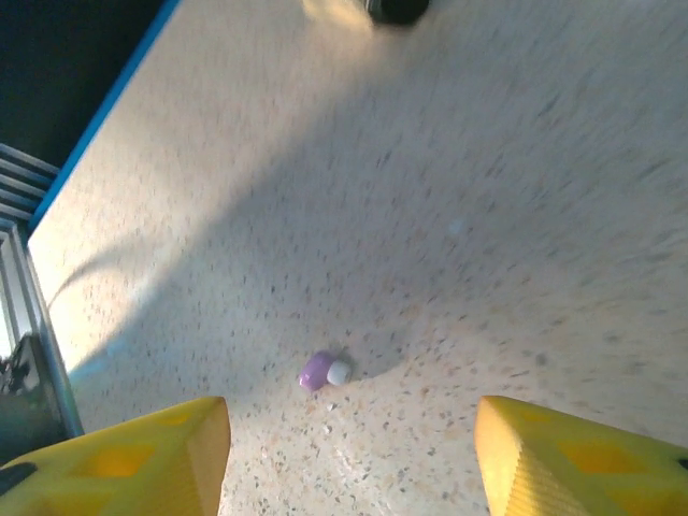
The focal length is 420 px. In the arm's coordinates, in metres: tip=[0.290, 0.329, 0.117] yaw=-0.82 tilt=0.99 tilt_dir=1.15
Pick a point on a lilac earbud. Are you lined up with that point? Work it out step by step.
Lilac earbud: at (324, 370)
Going straight down, the gripper lands at: (480, 430)
Error right in the image ≈ -0.071 m
Error up in the image ≈ 0.029 m
Image right, in the arm's axes = (cos(yaw), sin(yaw)) = (cos(-0.82), sin(-0.82)) = (0.682, -0.731)
Image up, in the arm's axes = (-sin(yaw), cos(yaw)) = (0.731, 0.682)
Move = error right · image right + error up · image up = -0.071 · (0.682, -0.731) + 0.029 · (0.731, 0.682) = (-0.027, 0.072) m
Target = tip + move = (0.290, 0.329) + (-0.027, 0.072) = (0.263, 0.401) m
Length of the move = √((-0.027)² + 0.072²) = 0.077 m
Lined up (within 0.02 m)? 0.077 ≥ 0.02, so no
